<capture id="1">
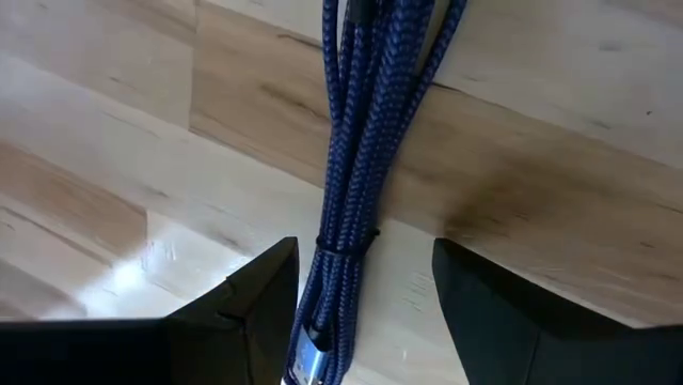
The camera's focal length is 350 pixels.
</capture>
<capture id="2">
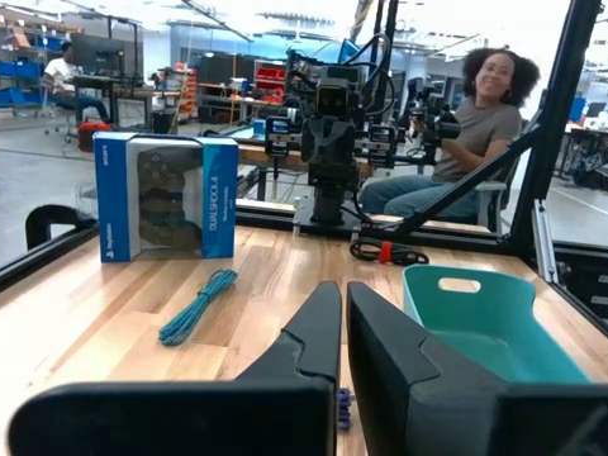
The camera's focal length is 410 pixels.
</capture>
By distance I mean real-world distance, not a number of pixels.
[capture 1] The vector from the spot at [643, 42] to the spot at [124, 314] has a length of 9 in.
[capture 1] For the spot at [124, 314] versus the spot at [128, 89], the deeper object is the spot at [124, 314].
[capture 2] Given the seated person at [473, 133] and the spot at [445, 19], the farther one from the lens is the spot at [445, 19].
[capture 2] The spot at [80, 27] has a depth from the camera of 187 in.
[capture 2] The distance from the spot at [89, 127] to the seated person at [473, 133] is 161 in.
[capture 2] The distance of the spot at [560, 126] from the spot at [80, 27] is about 216 in.
